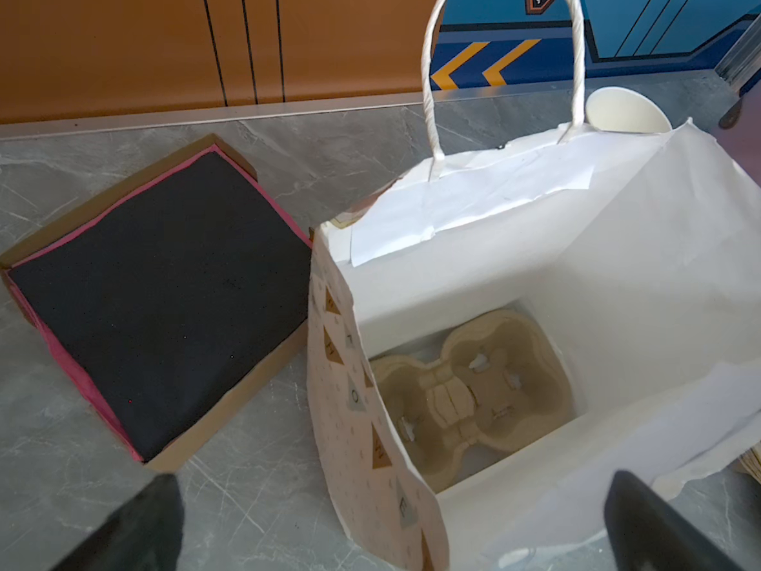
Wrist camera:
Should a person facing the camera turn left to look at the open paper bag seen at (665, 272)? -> yes
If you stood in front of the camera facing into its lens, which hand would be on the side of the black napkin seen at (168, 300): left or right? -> right
